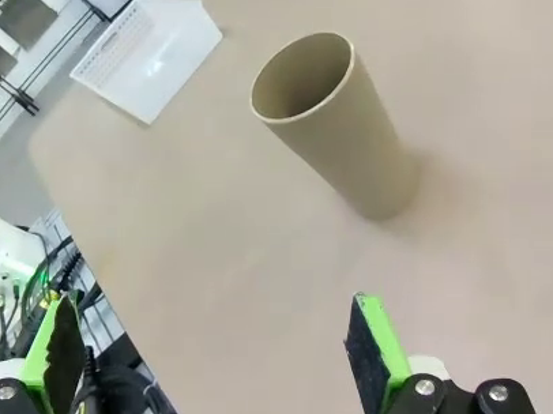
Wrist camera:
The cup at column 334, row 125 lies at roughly 12.7 inches from the camera.
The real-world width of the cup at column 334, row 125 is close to 2.9 inches.
